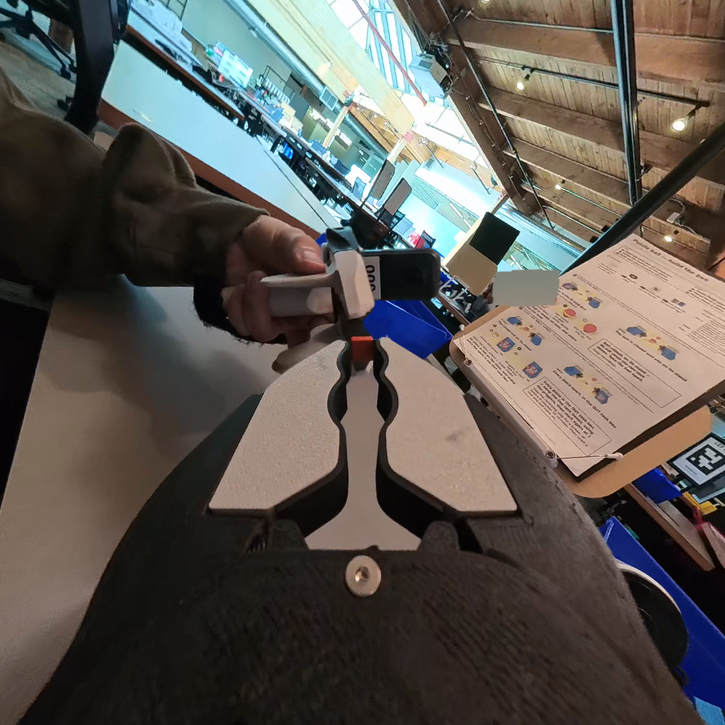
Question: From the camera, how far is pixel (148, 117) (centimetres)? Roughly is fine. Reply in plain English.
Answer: From the lens, pixel (148, 117) is about 63 cm away.

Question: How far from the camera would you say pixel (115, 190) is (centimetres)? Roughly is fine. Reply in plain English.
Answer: Measured from the camera, pixel (115, 190) is 23 cm away.

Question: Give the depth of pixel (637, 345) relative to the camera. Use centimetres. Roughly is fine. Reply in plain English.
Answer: From the lens, pixel (637, 345) is about 50 cm away.

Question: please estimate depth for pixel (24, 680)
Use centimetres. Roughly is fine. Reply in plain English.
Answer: Relative to the camera, pixel (24, 680) sits at a depth of 12 cm.

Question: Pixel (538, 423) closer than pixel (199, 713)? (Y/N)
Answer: N

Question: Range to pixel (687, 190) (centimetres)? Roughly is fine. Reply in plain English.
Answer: From where the picture was taken, pixel (687, 190) is about 399 cm away.

